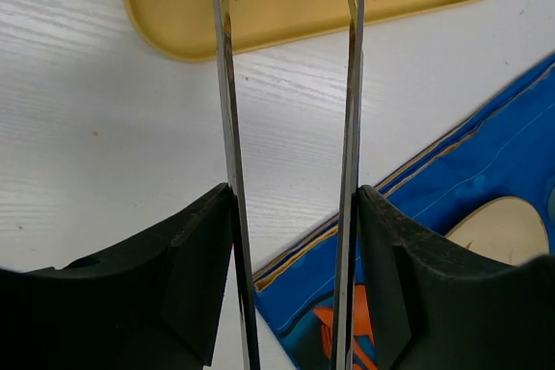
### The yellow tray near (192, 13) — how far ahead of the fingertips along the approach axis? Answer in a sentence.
Looking down the gripper's axis, the fingertips are behind the yellow tray near (192, 13) by 4.9 in.

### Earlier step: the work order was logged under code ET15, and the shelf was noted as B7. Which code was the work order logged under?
ET15

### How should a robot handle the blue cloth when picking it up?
Pinch an edge gently and lift slowly

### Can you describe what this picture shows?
A two-fingered gripper is above a pale wooden surface, with part of a yellow tray at the top and a blue cloth with an orange item and a beige rounded object on it at the lower right.

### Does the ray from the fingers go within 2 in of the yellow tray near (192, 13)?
nope

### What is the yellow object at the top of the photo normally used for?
Holding or carrying items

